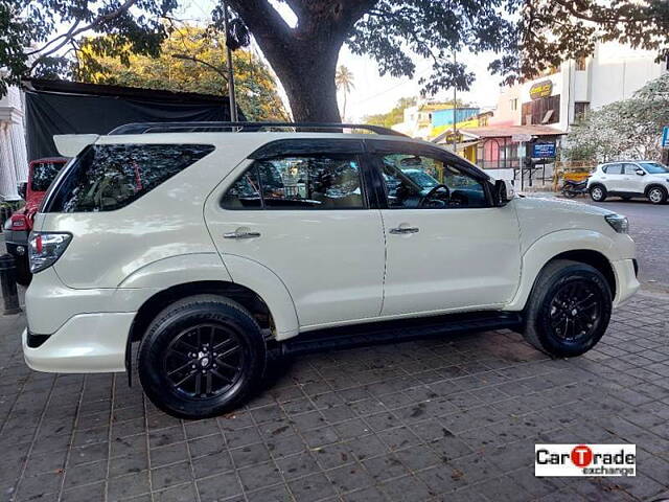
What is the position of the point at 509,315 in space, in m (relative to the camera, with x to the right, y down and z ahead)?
(1.45, 0.53, 4.13)

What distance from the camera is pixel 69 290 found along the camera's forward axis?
304 centimetres

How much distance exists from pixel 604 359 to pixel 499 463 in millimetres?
1975

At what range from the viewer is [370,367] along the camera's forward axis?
13.6 ft

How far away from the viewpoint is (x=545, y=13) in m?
9.98

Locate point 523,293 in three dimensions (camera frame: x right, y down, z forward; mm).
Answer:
(1534, 344, 4059)

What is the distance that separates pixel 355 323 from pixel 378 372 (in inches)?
23.2

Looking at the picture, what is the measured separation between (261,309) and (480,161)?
39.4 metres

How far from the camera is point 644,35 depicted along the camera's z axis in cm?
903

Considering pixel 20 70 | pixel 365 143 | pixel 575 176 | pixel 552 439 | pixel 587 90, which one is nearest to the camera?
pixel 552 439

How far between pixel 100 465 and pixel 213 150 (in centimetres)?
204

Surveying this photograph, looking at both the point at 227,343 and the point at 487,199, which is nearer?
the point at 227,343

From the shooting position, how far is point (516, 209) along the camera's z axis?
13.2 ft

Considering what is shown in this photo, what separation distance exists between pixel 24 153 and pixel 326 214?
22.5 m

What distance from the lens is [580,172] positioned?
890 inches

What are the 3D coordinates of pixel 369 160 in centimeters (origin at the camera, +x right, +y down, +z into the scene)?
(26, -67, 370)

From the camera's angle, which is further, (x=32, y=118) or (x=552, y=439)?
(x=32, y=118)

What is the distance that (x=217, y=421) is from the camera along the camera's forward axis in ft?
10.9

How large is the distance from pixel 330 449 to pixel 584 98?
33.6m

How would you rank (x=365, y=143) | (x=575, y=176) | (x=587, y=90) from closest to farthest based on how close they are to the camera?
(x=365, y=143)
(x=575, y=176)
(x=587, y=90)

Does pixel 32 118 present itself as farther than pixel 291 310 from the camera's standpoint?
Yes

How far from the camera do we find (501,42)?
31.9ft

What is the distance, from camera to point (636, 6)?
8430 millimetres
